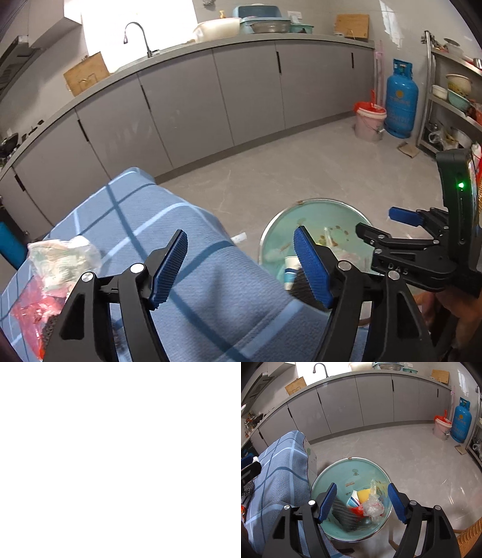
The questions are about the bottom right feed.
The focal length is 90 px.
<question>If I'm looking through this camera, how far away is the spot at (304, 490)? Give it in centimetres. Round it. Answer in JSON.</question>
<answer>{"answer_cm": 19}</answer>
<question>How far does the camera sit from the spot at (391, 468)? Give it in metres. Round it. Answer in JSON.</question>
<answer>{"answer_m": 0.72}</answer>
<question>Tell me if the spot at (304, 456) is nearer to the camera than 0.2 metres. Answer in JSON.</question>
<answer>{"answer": false}</answer>
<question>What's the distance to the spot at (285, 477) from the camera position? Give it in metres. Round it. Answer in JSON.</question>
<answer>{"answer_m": 0.15}</answer>
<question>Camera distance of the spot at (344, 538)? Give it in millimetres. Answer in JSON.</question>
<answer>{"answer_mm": 147}</answer>
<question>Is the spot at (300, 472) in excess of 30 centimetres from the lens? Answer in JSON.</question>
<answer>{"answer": false}</answer>
